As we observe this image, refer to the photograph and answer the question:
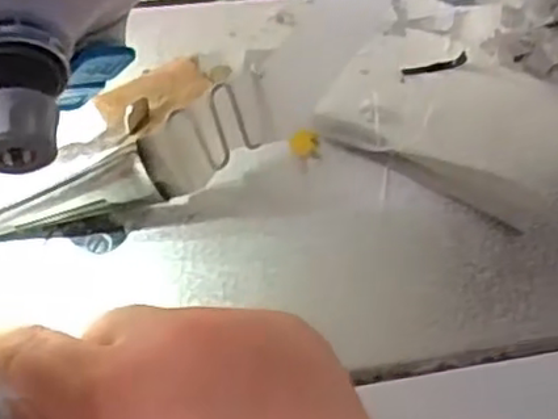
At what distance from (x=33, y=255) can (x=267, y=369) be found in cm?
11.5

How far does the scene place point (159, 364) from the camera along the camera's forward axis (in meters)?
0.211

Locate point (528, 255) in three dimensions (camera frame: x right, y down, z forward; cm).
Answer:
(9.3, 1.7, 31.9)

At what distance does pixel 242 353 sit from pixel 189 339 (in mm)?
14

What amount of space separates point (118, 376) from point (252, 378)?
0.034 m

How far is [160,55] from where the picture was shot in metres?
0.351

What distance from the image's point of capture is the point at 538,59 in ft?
1.193

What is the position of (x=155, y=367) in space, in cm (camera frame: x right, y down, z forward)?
(-3.1, 3.9, 21.1)

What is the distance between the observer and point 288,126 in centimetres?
32.2

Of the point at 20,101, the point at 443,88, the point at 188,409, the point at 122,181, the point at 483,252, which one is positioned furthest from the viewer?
the point at 443,88

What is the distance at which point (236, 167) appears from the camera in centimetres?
32.5

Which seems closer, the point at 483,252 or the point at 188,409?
the point at 188,409

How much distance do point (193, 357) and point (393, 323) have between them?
4.16 inches

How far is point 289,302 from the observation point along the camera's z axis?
29.9 centimetres

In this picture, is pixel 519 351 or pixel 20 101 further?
pixel 519 351

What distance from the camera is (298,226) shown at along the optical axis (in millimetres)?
316

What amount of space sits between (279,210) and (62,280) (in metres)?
0.083

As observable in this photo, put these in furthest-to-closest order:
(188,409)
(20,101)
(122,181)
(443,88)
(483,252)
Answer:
(443,88)
(483,252)
(122,181)
(188,409)
(20,101)

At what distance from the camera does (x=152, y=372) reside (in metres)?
0.210

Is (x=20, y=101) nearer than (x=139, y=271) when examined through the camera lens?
Yes

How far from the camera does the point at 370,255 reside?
0.312 m

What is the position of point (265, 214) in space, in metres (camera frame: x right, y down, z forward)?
(-0.005, 0.002, 0.316)
